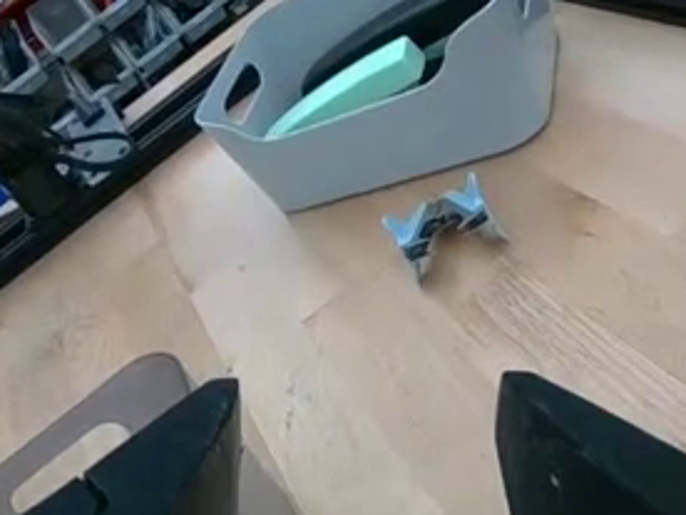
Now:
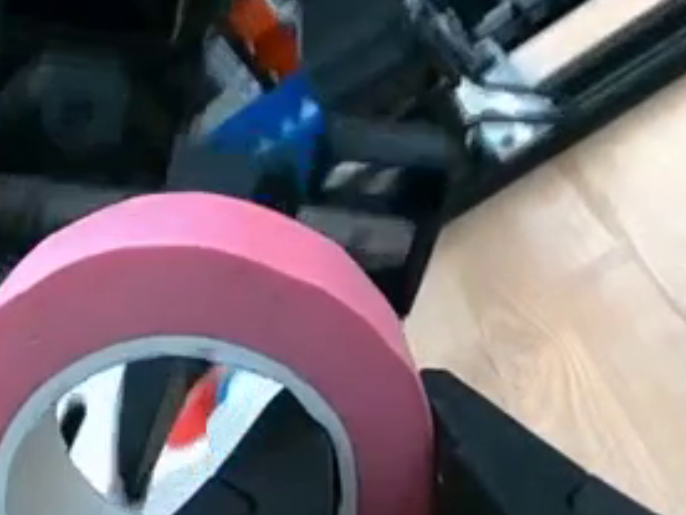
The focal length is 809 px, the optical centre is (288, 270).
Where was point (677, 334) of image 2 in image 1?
[176, 295]
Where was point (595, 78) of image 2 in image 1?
[159, 121]
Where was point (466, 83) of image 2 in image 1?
[76, 131]
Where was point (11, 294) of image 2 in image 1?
moved
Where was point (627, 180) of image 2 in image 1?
[174, 192]
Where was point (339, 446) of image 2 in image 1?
moved
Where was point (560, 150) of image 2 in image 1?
[139, 177]
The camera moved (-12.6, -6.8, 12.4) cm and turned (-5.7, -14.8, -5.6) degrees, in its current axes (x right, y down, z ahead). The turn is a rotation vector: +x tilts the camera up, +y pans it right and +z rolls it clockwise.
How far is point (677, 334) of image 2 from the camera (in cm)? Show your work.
Match in image 1: (176, 295)
Lens distortion: small
Without the rotation = (176, 295) rotated by (5.7, 14.8, 5.6) degrees = (388, 213)
Parallax in x = 388 − 677 = -289 px
Pixels from centre = 388 − 288 = 100 px
Depth = (focal length × move right − pixels from centre × move ahead) / parallax = (809 × (-12.6) − 100 × 12.4) / (-289) = (-10193.4 − 1240) / (-289) = -11433.4 / (-289) = 39.6 cm
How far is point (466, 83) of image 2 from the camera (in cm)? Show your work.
Match in image 1: (76, 131)
Lens distortion: small
Without the rotation = (76, 131) rotated by (5.7, 14.8, 5.6) degrees = (305, 42)
Parallax in x = 305 − 466 = -161 px
Pixels from centre = 305 − 288 = 17 px
Depth = (focal length × move right − pixels from centre × move ahead) / parallax = (809 × (-12.6) − 17 × 12.4) / (-161) = (-10193.4 − 210.8) / (-161) = -10404.2 / (-161) = 64.6 cm
